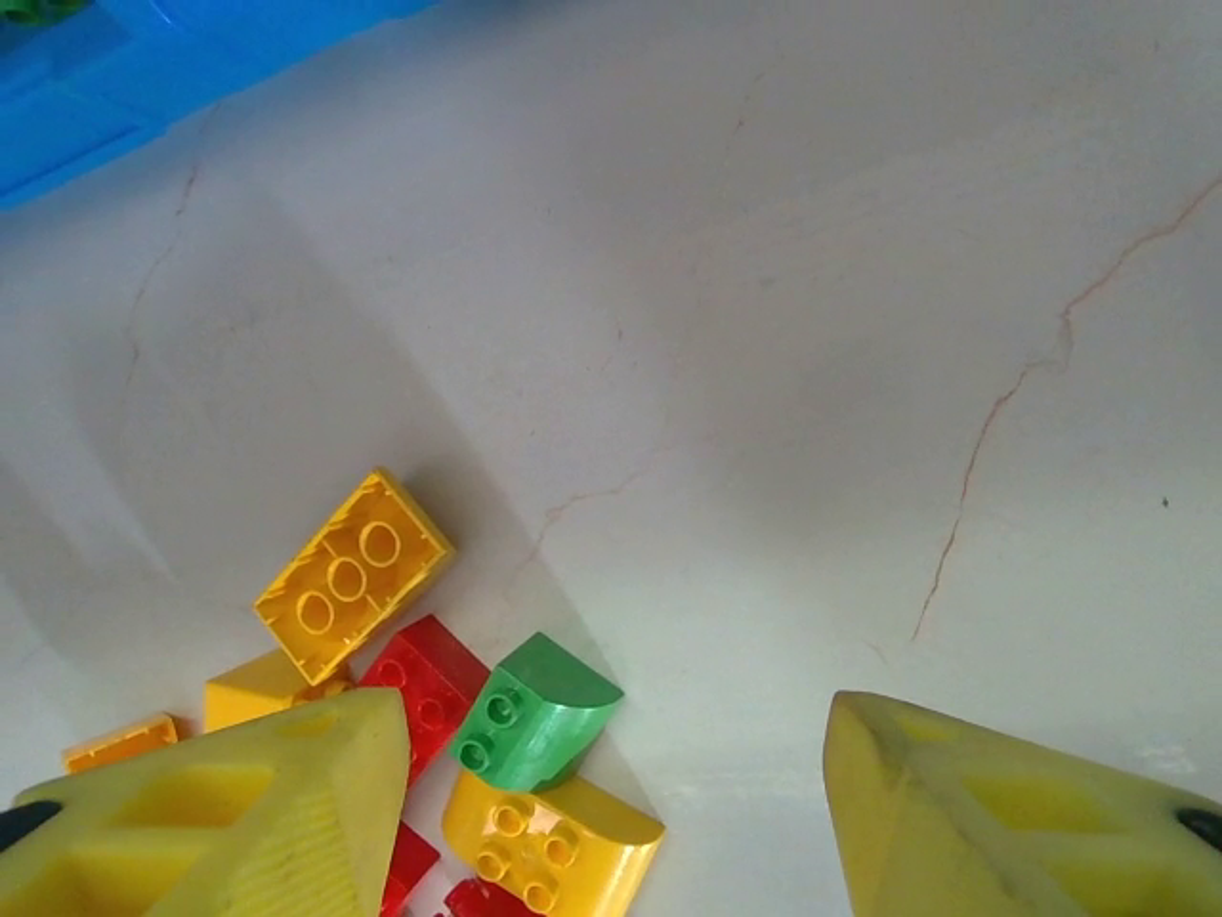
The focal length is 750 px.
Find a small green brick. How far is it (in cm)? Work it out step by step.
Position in the image: (535, 711)
Opposite edges: (489, 782), (576, 659)
Apparent size = √((576 - 489)² + (782 - 659)²) = 151 px
Real size ≈ 4.0 cm
Depth = focal length · real size / apparent size = 750 · 4.0 / 151 = 19.9 cm
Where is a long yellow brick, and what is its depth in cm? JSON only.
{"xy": [354, 554], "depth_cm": 21.5}
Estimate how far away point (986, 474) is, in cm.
18.2
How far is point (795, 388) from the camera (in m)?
0.194
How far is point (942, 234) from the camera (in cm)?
18.0
